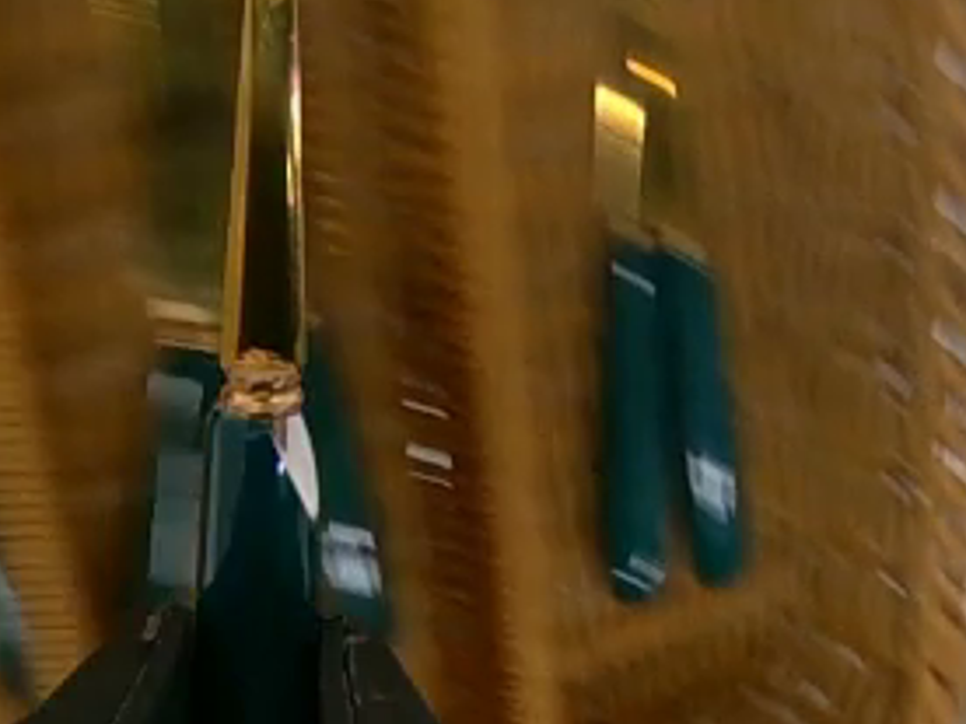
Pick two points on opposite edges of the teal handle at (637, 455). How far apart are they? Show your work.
Physical size ~ 8.2 cm
Edges: (637, 243), (637, 599)
Apparent size = 599 - 243 = 356 px
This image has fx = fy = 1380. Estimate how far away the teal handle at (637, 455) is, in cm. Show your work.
Distance from the camera = focal length * physical size / apparent size = 1380 * 8.2 / 356 = 31.8 cm
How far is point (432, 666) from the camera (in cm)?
31.1
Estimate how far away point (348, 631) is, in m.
0.14
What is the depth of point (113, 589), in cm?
28.4
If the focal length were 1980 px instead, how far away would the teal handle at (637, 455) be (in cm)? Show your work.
Distance from the camera = focal length * physical size / apparent size = 1980 * 8.2 / 356 = 45.6 cm
